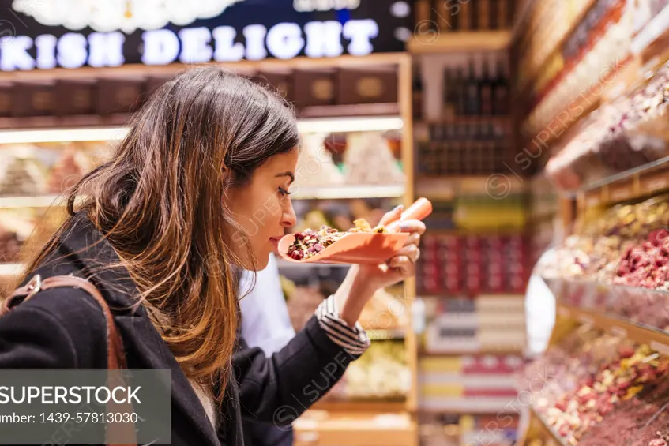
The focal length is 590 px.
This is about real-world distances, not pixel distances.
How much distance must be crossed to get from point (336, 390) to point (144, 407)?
9.01 ft

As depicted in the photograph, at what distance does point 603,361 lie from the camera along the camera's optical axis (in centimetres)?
193

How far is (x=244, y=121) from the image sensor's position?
120 centimetres

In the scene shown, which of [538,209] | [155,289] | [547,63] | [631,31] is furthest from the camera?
[538,209]

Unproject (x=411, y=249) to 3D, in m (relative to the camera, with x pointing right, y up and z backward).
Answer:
(0.20, -0.07, -1.55)

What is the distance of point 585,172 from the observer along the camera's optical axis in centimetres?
200

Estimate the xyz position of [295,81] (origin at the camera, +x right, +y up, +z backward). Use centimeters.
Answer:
(-24, 89, -377)

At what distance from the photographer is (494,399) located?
4265mm

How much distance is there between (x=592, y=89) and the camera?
8.42 ft

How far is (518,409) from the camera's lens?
414 centimetres

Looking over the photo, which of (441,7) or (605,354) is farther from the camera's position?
(441,7)

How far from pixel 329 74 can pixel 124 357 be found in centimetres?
302

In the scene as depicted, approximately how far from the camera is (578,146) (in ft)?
6.65

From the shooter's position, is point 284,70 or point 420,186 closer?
point 284,70

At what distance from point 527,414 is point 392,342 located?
103cm

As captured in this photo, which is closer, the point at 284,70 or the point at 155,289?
the point at 155,289

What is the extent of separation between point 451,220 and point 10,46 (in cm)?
324

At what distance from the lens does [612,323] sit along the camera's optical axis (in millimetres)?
1634

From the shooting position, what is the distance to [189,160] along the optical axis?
44.7 inches

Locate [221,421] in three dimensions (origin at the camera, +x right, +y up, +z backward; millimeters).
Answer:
(-240, -422, -1267)

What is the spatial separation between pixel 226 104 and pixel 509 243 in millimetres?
3483

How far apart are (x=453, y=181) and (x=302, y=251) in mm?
3114

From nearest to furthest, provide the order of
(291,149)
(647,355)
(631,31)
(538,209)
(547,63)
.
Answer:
(291,149) < (647,355) < (631,31) < (547,63) < (538,209)
